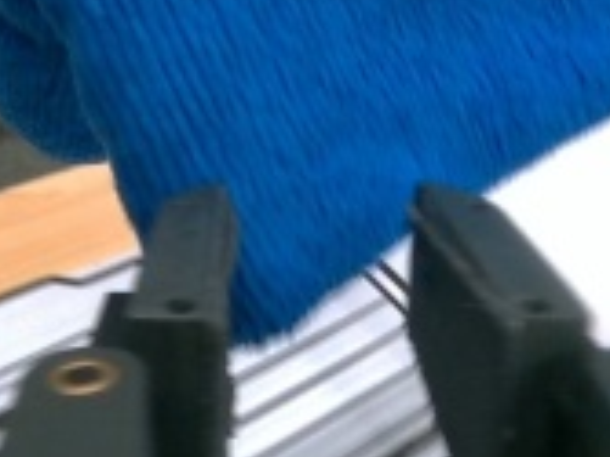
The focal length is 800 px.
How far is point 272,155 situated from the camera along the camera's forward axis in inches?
5.17

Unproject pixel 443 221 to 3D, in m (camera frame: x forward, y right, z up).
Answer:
(0.097, 0.016, 0.001)

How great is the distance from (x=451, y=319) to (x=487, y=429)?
0.013 metres

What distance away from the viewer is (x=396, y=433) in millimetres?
365

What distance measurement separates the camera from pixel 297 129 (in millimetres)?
134

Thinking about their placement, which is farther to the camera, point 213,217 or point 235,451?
point 235,451

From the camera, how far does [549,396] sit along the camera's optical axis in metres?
0.079

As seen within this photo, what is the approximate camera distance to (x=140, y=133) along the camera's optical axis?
12.6 cm

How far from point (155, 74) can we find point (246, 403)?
26.0cm

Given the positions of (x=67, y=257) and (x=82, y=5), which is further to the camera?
(x=67, y=257)

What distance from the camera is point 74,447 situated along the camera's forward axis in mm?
60

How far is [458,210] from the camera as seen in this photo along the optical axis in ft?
0.327

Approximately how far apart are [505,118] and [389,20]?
0.028 metres

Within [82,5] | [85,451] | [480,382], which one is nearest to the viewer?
[85,451]

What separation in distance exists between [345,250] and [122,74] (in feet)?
0.154

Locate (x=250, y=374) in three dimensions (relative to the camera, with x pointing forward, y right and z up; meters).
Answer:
(0.377, -0.027, -0.069)

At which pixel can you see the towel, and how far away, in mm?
(378, 1), 140 mm

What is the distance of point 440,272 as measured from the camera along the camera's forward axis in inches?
3.67
